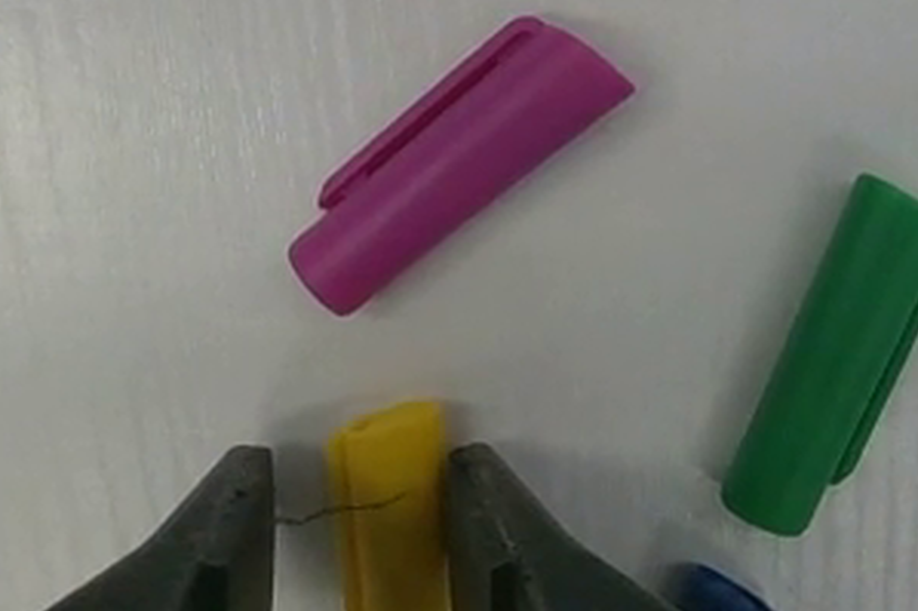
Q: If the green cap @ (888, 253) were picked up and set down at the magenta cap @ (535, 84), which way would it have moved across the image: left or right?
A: Left.
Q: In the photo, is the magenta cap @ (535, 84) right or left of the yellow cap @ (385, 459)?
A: Right.
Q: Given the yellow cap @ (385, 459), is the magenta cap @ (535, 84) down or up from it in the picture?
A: Up.
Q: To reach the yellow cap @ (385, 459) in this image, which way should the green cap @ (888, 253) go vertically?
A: Down.
